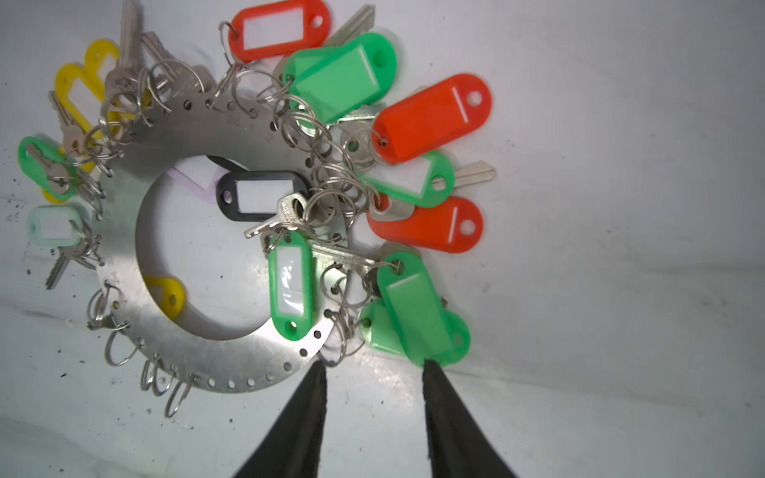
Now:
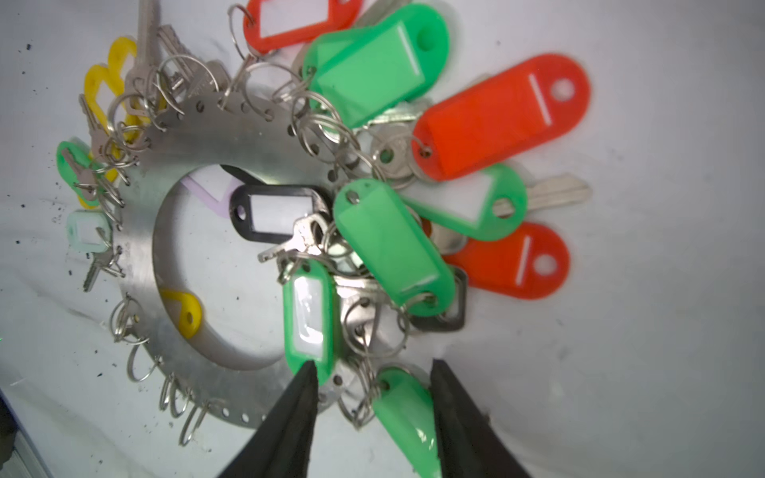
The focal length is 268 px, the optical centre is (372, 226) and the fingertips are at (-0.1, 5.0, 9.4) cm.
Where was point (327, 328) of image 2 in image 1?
[307, 289]
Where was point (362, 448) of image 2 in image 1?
[338, 392]
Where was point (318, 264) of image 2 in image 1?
[299, 235]
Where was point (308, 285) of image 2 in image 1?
[290, 255]
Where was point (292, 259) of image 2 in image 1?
[277, 231]
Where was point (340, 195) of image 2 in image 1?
[317, 177]
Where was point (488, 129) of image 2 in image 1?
[426, 125]
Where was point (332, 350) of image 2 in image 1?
[312, 308]
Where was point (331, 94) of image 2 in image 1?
[307, 97]
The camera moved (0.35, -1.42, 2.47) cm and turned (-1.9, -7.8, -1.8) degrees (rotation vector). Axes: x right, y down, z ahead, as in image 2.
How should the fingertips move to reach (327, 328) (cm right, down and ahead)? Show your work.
Same point in image 1: (307, 289)
Lens distortion: small
Corrected for the turn = (307, 289) rotated by (1.9, 7.8, 1.8) degrees = (343, 277)
Disparity in y = 277 - 328 = -51 px
Pixels from centre = 277 - 226 = 51 px
Depth = (focal length * move down - pixels from centre * move ahead) / disparity = (268 * (-1.42) - 51 * 2.47) / (-51) = (-380.56 - 125.97) / (-51) = -506.53 / (-51) = 9.9 cm
Right of the camera ≈ -1.7 cm
Down from the camera ≈ 3.6 cm
From the fingertips = (right, down, depth) - fingertips = (-1.7, 3.6, 9.9) - (-0.1, 5.0, 9.4) = (-1.6, -1.4, 0.5) cm
If I closed now, would that point be between the fingertips? maybe
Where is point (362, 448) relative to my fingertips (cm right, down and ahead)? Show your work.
Same point in image 1: (338, 392)
Lens distortion: small
Corrected for the turn = (338, 392) rotated by (1.9, 7.8, 1.8) degrees = (370, 378)
Disparity in y = 378 - 448 = -70 px
Pixels from centre = 378 - 226 = 152 px
Depth = (focal length * move down - pixels from centre * move ahead) / disparity = (268 * (-1.42) - 152 * 2.47) / (-70) = (-380.56 - 375.44) / (-70) = -756 / (-70) = 10.8 cm
Right of the camera ≈ -0.4 cm
Down from the camera ≈ 8.4 cm
From the fingertips = (right, down, depth) - fingertips = (-0.4, 8.4, 10.8) - (-0.1, 5.0, 9.4) = (-0.3, 3.4, 1.4) cm
If I closed now, would that point be between the fingertips? no
